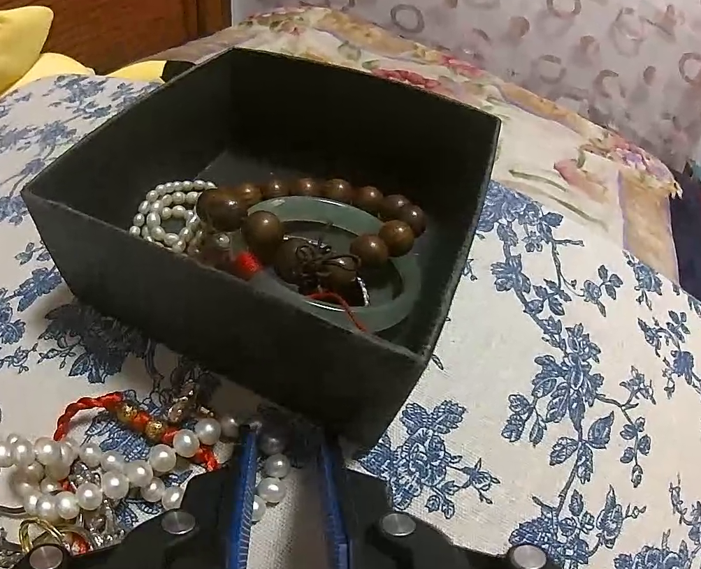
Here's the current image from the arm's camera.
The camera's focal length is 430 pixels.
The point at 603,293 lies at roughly eight inches from the camera.
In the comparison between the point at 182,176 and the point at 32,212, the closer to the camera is the point at 32,212.
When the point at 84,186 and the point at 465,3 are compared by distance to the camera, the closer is the point at 84,186.
